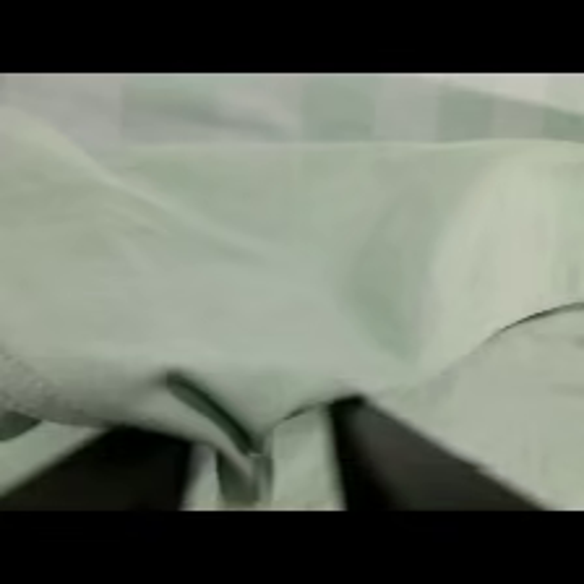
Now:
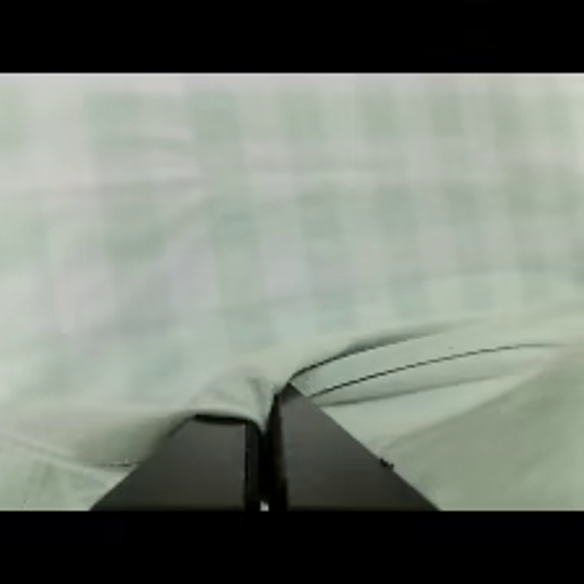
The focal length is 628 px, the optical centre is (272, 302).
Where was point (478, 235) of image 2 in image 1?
out of view
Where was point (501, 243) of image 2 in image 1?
out of view
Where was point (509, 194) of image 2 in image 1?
out of view
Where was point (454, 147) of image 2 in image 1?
out of view
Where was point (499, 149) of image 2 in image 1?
out of view
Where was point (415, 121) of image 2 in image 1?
out of view
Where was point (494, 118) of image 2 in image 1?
out of view
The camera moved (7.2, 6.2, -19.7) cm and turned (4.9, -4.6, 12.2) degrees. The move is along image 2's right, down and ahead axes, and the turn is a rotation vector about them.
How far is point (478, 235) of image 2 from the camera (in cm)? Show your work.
Match in image 1: out of view, so can't triangulate
Depth by eye ≈ 58.9 cm
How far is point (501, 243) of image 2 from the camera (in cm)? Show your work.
Match in image 1: out of view, so can't triangulate
Depth by eye ≈ 60.2 cm
